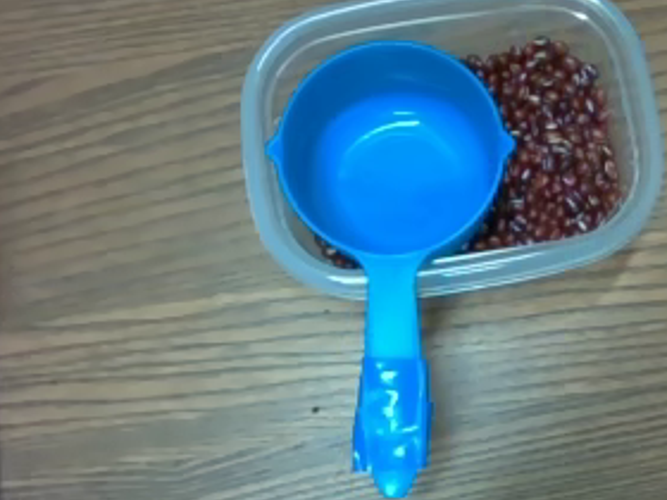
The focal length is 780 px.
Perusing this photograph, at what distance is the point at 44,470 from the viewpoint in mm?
375

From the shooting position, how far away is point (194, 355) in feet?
1.227

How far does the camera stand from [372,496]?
1.138ft

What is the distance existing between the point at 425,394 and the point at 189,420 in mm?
138

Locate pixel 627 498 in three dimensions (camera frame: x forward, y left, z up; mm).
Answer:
(326, -132, -113)

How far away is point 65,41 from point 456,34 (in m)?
0.201

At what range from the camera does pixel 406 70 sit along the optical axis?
0.322 m

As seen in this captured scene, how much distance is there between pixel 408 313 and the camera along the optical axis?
0.281 meters

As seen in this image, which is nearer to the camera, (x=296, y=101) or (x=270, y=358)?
(x=296, y=101)

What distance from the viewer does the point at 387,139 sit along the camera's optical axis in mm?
343

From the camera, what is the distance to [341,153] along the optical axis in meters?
0.342

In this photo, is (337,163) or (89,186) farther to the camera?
(89,186)

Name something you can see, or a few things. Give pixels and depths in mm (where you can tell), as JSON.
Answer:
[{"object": "blue scoop", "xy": [387, 160], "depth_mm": 341}, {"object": "clear tub", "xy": [620, 53]}]

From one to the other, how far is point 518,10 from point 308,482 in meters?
0.224

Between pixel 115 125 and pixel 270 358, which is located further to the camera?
pixel 115 125

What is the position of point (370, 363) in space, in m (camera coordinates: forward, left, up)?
(0.281, -0.014, -0.041)

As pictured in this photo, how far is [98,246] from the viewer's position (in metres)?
0.392

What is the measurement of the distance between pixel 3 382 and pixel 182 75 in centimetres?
16.7
